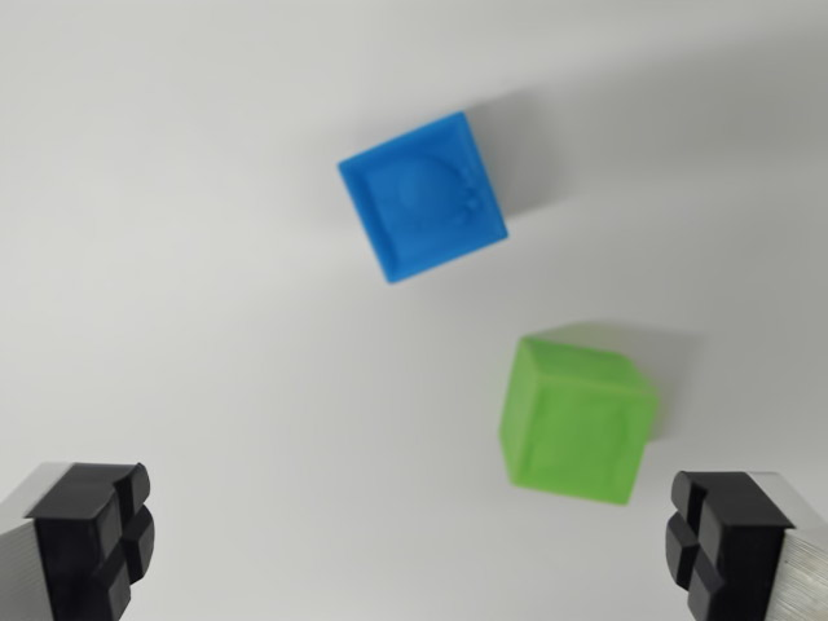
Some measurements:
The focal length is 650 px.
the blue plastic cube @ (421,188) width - 0.054 m.
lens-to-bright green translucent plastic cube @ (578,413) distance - 0.288 m.
